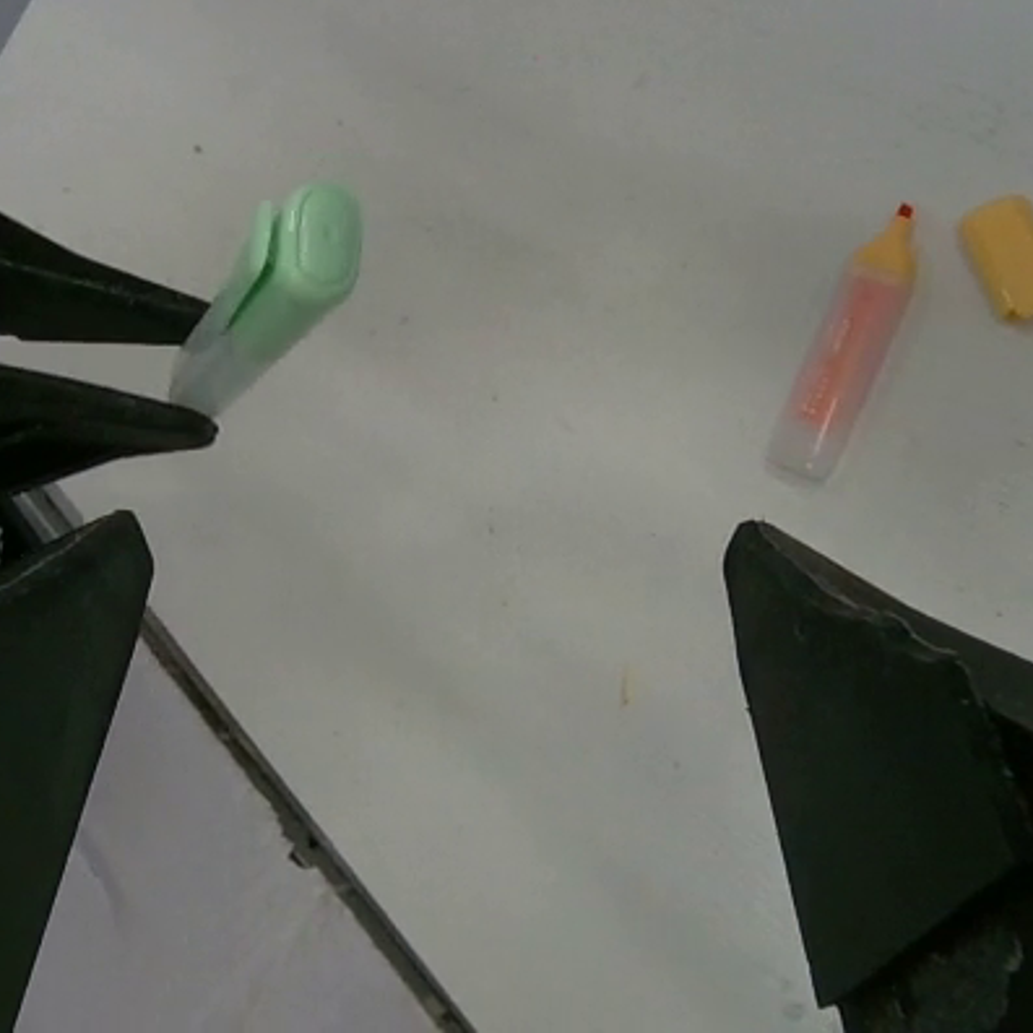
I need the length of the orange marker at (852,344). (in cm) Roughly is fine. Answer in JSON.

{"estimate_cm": 10}

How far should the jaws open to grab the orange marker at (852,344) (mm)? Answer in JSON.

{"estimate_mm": 25}

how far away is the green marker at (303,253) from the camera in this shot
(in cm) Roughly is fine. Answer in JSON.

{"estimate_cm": 18}

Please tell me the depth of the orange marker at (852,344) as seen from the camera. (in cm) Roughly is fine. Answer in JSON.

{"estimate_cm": 36}

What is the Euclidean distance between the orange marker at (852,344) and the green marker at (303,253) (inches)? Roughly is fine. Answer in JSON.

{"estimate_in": 10}

